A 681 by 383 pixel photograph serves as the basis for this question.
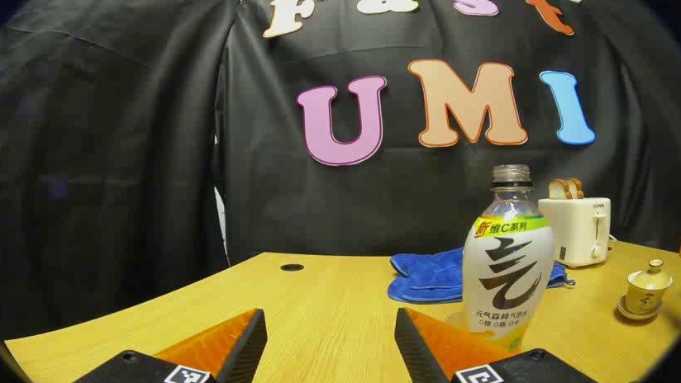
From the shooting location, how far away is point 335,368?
0.21 m

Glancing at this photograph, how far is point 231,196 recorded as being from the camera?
81.1 cm

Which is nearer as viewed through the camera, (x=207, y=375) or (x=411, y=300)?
(x=207, y=375)

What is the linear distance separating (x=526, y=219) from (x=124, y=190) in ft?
2.66

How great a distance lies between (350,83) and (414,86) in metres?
0.21

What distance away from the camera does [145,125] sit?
604mm

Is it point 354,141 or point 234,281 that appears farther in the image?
point 354,141

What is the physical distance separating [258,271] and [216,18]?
46.55 inches

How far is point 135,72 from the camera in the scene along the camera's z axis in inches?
21.56

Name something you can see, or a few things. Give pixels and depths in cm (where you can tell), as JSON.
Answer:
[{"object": "clear water bottle", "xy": [508, 258]}, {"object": "small cream teacup", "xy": [648, 284]}, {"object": "wooden table", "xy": [333, 293], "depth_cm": 44.5}]

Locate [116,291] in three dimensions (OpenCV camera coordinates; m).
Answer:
(-0.597, 0.300, 0.469)

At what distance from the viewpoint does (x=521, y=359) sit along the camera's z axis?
0.06m

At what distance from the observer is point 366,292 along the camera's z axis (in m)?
0.45

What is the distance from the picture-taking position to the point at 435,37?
0.76m

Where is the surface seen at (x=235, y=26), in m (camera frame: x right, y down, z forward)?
(-0.472, -0.861, 0.920)

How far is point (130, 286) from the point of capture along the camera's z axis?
1.676ft

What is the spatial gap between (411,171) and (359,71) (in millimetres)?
427

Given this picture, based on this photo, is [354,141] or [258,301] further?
[354,141]
